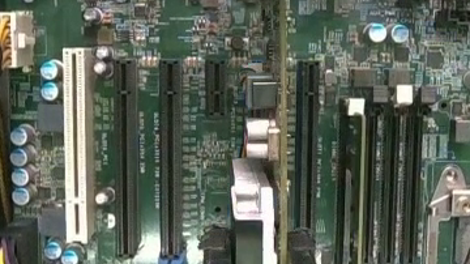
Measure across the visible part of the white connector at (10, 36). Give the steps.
Real span ≈ 2.3 cm
Endpoints: (10, 12), (10, 68)
Span in pixels = 68 - 12 = 56 px
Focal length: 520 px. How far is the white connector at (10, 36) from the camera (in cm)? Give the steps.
Distance = focal length × real span / span in pixels = 520 × 2.3 / 56 = 21.4 cm
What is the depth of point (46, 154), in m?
0.235
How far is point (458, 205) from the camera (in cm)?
23.0
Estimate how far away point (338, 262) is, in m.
0.236
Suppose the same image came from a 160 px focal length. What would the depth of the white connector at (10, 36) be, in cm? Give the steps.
Distance = focal length × real span / span in pixels = 160 × 2.3 / 56 = 6.6 cm
